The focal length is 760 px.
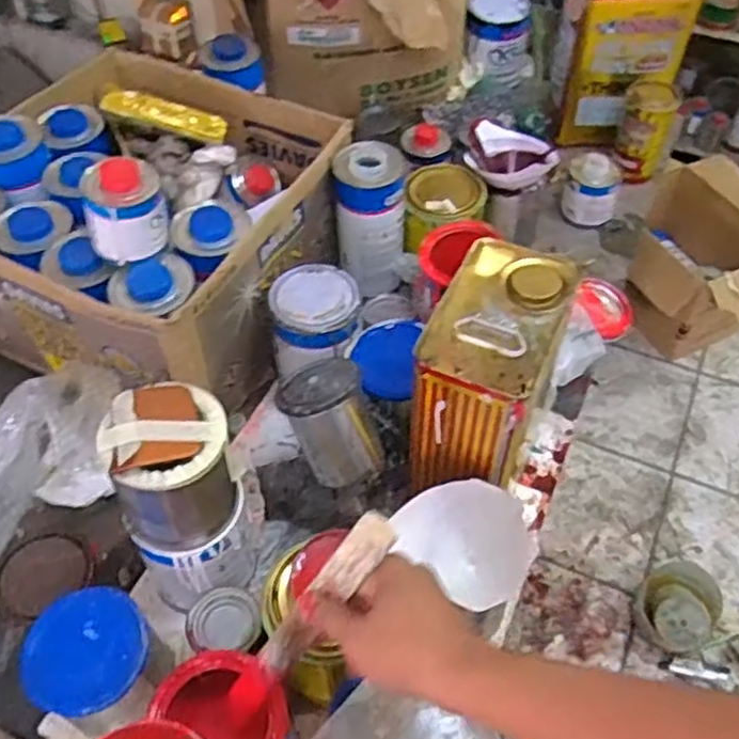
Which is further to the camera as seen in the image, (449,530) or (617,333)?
(617,333)

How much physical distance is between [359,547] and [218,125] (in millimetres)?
669

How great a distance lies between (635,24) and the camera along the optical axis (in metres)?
1.069

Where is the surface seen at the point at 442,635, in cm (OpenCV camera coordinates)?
(4.3, 15.7, 44.6)

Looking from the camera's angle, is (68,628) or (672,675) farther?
(672,675)

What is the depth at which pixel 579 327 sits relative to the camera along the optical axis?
36.38 inches

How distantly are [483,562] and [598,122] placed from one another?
29.73 inches

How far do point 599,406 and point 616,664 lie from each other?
599 mm

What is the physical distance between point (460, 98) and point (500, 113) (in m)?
0.093

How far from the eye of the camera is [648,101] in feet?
3.532

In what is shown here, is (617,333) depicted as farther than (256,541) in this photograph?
Yes

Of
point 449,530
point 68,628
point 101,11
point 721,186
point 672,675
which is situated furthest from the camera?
point 101,11

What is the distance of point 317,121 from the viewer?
97.5 centimetres

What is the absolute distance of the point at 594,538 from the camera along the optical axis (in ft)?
5.218

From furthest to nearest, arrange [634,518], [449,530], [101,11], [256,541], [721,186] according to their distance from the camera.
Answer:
1. [101,11]
2. [721,186]
3. [634,518]
4. [256,541]
5. [449,530]

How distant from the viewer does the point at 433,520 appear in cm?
69.8

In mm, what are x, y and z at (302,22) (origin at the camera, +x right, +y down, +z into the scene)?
(-98, -507, 1110)

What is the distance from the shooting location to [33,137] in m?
0.886

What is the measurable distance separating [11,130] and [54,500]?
428 mm

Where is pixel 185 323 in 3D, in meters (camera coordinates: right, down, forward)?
(-0.178, -0.045, 0.730)

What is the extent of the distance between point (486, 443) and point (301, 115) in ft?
1.740

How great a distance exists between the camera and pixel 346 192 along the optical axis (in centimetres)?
89.7

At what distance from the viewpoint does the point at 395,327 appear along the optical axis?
0.842m
